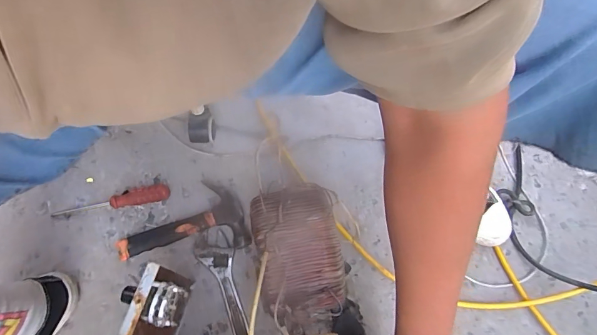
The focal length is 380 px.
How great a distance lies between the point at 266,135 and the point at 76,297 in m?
0.396

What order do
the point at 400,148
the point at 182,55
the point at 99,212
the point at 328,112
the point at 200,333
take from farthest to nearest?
the point at 328,112 → the point at 99,212 → the point at 200,333 → the point at 400,148 → the point at 182,55

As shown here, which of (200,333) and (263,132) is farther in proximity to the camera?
(263,132)

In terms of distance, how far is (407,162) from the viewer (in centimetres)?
26.9

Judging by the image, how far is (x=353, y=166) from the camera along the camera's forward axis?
693mm

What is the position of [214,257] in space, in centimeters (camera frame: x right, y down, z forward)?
(-13.3, 14.2, 60.6)

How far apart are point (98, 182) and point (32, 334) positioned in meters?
0.252

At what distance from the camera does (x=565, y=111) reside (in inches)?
14.53

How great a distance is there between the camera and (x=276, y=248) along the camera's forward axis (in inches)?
18.11

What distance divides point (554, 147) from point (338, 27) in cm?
31.4

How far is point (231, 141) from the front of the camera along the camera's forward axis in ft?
2.282

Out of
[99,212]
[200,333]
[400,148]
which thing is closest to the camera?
[400,148]

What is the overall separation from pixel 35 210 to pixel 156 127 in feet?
0.778

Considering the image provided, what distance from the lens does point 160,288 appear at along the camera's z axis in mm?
415

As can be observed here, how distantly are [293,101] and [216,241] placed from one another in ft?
0.977

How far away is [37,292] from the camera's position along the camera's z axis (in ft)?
1.685

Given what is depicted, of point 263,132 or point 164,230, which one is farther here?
point 263,132

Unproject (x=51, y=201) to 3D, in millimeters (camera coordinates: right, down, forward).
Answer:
(-418, 57, 640)

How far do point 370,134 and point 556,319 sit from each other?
42.1cm

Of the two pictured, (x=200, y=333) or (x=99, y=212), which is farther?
(x=99, y=212)

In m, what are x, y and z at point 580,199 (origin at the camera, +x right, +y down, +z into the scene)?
(0.514, 0.058, 0.685)

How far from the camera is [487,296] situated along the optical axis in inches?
24.51

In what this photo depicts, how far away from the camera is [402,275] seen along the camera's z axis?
31.8cm
